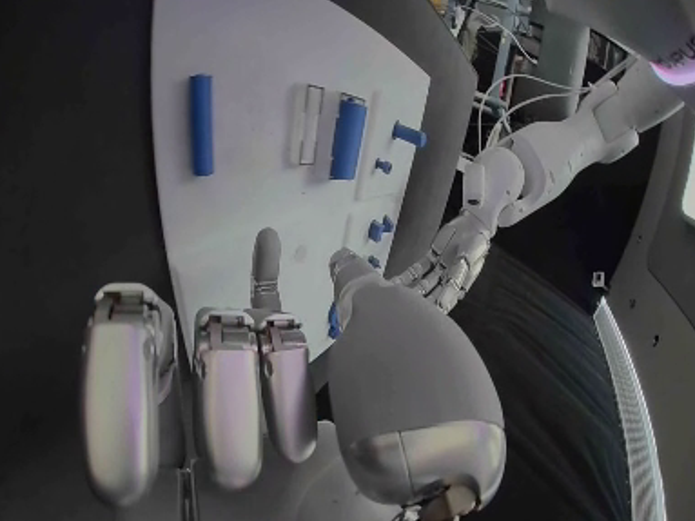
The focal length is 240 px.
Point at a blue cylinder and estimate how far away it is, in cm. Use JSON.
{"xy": [202, 86], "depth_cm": 11.7}
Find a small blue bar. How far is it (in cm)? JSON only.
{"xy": [401, 131], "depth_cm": 28.3}
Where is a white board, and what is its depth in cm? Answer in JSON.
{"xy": [262, 39], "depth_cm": 14.0}
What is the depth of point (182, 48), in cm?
10.7
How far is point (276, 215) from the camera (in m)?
0.220
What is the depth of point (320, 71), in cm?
18.6
